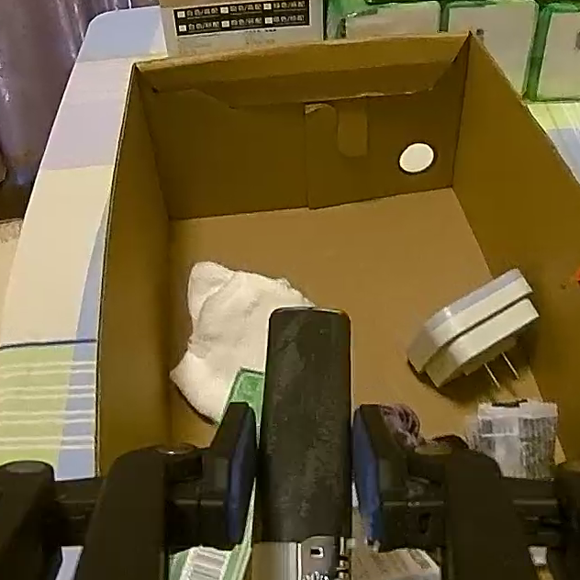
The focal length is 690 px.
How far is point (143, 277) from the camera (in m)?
0.348
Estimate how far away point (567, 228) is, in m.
0.312
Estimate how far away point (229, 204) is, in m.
0.473
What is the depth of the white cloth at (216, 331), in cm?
37.5
